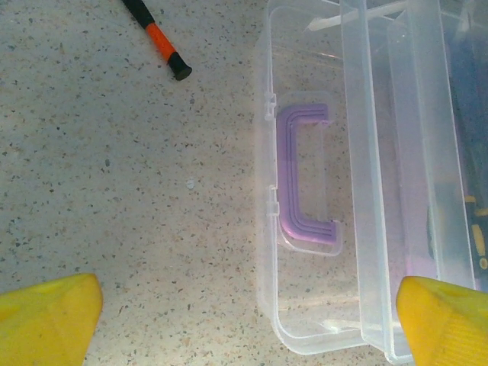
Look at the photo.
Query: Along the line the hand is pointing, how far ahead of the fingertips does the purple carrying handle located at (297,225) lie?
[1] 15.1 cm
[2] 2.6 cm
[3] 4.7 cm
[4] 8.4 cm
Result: [1] 15.1 cm
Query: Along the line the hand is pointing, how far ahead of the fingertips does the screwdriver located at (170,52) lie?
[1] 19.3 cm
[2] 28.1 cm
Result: [1] 19.3 cm
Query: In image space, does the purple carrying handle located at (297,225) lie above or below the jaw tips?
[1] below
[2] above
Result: [2] above
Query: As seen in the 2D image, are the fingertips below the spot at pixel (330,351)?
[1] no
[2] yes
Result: [1] no
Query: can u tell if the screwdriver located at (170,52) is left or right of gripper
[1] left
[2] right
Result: [1] left
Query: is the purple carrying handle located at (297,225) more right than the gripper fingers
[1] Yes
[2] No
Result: [1] Yes
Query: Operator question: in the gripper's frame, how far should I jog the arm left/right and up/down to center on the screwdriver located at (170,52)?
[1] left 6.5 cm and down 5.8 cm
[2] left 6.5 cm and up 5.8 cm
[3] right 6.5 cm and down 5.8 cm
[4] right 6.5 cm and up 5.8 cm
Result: [2] left 6.5 cm and up 5.8 cm
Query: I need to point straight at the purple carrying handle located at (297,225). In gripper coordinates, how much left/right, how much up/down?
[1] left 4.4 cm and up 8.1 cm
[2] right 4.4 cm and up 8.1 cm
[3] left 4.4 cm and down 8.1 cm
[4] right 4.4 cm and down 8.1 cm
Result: [4] right 4.4 cm and down 8.1 cm
